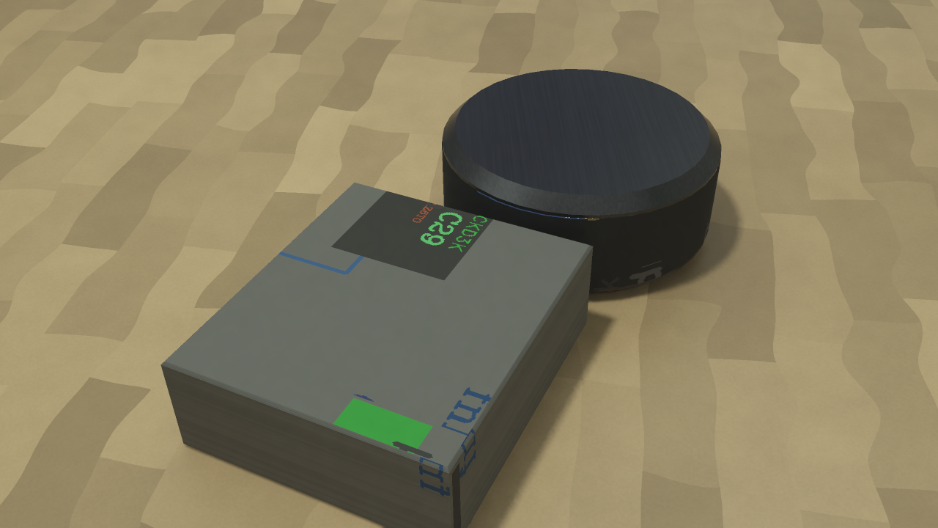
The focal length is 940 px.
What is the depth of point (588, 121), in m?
0.290
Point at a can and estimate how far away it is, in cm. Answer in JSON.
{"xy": [588, 168], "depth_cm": 26.8}
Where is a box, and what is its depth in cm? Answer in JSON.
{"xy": [385, 357], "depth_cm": 21.7}
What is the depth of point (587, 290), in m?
0.258
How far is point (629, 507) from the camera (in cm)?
21.7
